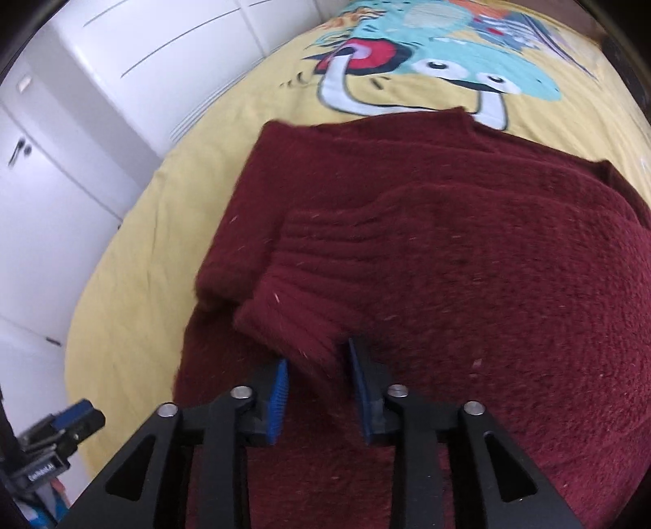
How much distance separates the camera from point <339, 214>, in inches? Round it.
6 in

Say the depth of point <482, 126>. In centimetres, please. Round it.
16 cm

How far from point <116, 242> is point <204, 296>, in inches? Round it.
13 in

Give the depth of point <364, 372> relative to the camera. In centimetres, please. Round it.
9 cm

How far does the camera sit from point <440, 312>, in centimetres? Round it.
11 cm

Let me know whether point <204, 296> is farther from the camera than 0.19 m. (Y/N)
N

